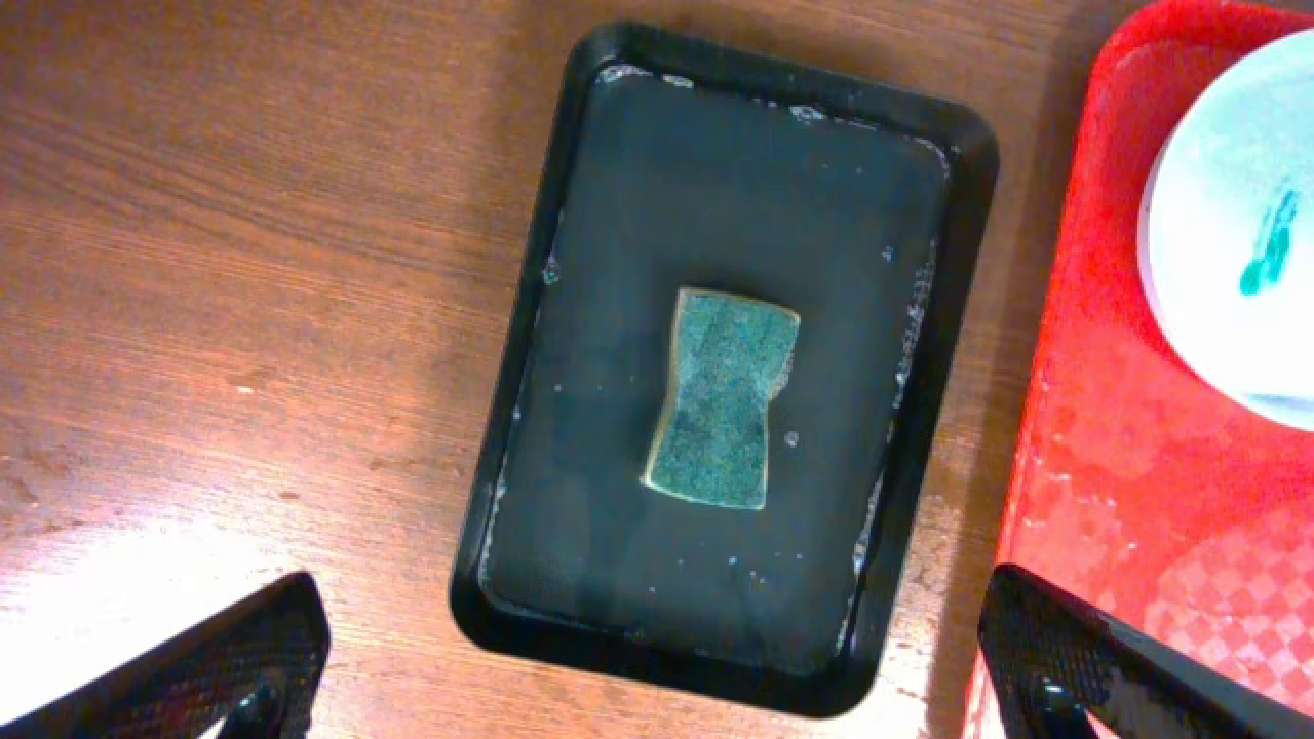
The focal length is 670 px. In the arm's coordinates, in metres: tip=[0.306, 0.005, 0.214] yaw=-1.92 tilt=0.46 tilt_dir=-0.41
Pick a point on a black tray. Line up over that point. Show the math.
Black tray: at (598, 413)
Going straight down, the gripper lands at: (642, 441)
Gap right in the image ≈ -0.021 m
Gap up in the image ≈ 0.014 m
Image right, in the arm's axes = (cos(yaw), sin(yaw)) = (cos(-1.92), sin(-1.92)) = (-0.342, -0.940)
Image up, in the arm's axes = (-sin(yaw), cos(yaw)) = (0.940, -0.342)
Move = gap right × image right + gap up × image up = -0.021 × (-0.342, -0.940) + 0.014 × (0.940, -0.342) = (0.020, 0.015) m
Target = tip + move = (0.306, 0.005) + (0.020, 0.015) = (0.326, 0.020) m
Distance to move = √(0.020² + 0.015²) = 0.025 m
Lined up before moving (within 0.02 m)? 0.025 ≥ 0.02, so no
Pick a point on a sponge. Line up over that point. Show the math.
Sponge: at (723, 397)
Going straight down, the gripper lands at: (642, 441)
Gap right in the image ≈ 0.036 m
Gap up in the image ≈ 0.023 m
Image right, in the arm's axes = (cos(yaw), sin(yaw)) = (cos(-1.92), sin(-1.92)) = (-0.342, -0.940)
Image up, in the arm's axes = (-sin(yaw), cos(yaw)) = (0.940, -0.342)
Move = gap right × image right + gap up × image up = 0.036 × (-0.342, -0.940) + 0.023 × (0.940, -0.342) = (0.009, -0.042) m
Target = tip + move = (0.306, 0.005) + (0.009, -0.042) = (0.315, -0.037) m
Distance to move = √(0.009² + (-0.042)²) = 0.043 m
Lined up before moving (within 0.02 m)? 0.043 ≥ 0.02, so no
